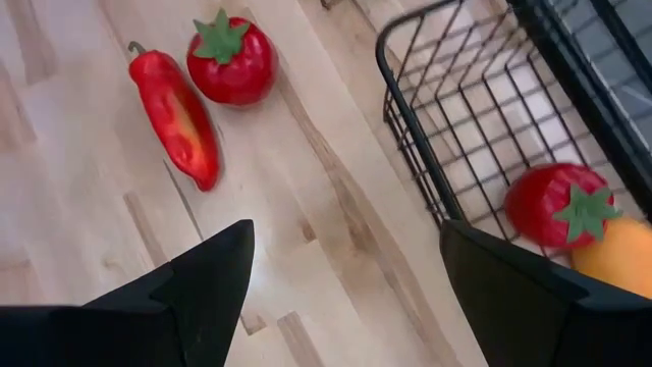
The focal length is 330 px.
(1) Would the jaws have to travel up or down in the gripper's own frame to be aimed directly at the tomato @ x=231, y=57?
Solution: Up.
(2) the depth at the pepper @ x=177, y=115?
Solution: 0.262m.
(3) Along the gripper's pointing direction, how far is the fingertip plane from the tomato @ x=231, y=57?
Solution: 0.158m.
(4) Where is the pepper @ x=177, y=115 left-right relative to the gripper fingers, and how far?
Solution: Left 0.127m.
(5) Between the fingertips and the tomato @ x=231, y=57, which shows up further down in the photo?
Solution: The fingertips.
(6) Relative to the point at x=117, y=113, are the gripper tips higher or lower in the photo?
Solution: Lower.
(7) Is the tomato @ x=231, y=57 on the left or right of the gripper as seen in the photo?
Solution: Left.
